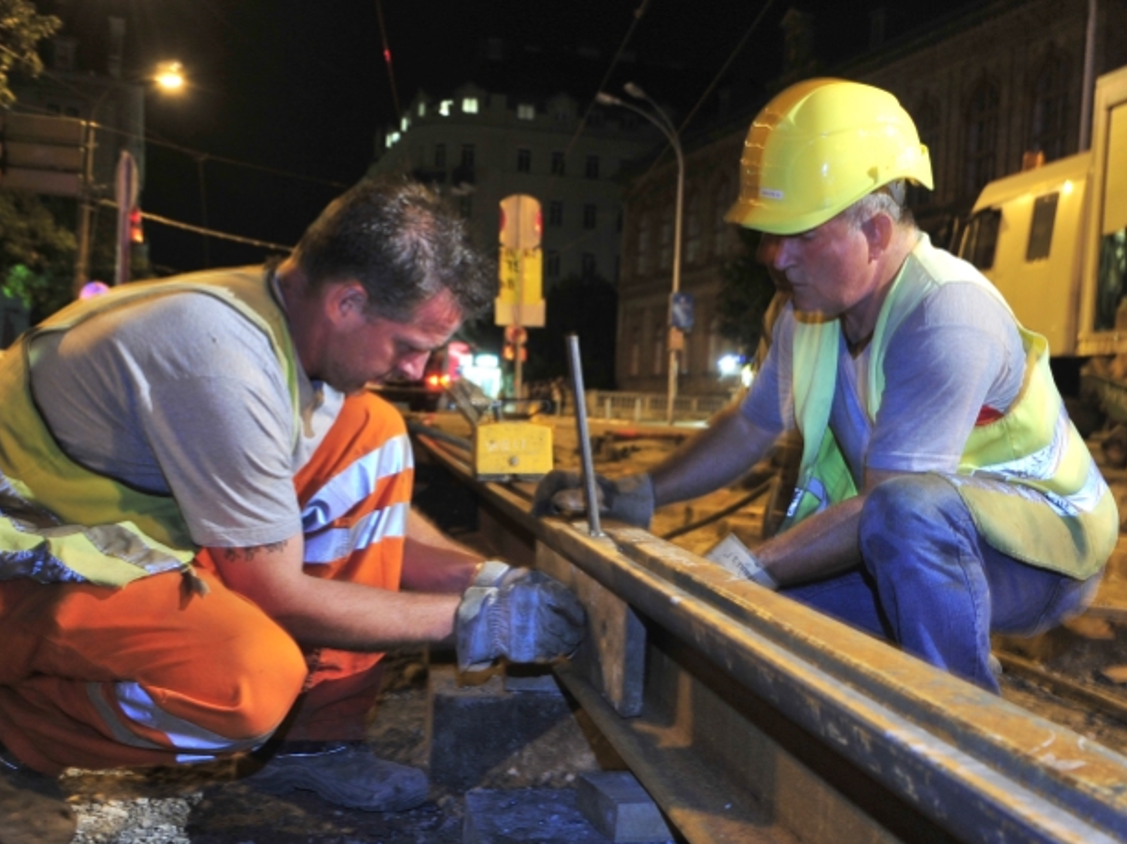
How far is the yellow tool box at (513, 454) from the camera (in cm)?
577.3
